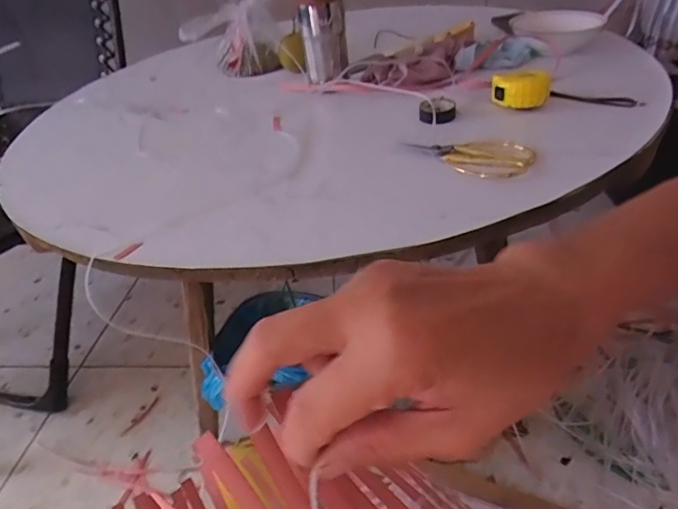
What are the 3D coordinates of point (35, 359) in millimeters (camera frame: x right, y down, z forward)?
(-826, 285, 1341)

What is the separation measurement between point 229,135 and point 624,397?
80.5cm

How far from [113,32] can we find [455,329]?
146.9 cm

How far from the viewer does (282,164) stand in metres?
0.638

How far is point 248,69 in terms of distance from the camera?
0.982 metres

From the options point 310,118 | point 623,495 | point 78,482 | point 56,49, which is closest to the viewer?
point 310,118

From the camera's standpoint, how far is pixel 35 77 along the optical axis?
1.455m

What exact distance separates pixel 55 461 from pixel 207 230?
0.788m

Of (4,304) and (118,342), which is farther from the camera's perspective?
(4,304)

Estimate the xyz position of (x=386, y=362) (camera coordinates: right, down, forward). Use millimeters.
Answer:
(16, 36, 166)

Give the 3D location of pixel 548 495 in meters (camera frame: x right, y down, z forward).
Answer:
(0.358, 0.412, 0.840)

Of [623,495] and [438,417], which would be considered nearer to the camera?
[438,417]

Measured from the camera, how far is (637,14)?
140.6cm

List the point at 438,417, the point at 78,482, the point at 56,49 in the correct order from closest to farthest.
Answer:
the point at 438,417, the point at 78,482, the point at 56,49

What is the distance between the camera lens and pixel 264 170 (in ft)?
2.078

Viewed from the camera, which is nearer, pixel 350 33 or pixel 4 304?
pixel 350 33

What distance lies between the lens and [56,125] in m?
0.862

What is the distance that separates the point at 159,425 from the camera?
1.062 m

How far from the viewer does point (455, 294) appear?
18.8 cm

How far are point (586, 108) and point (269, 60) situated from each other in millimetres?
600

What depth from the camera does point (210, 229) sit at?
1.772 feet

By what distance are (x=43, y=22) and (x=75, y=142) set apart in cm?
88.0

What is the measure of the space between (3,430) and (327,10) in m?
1.100
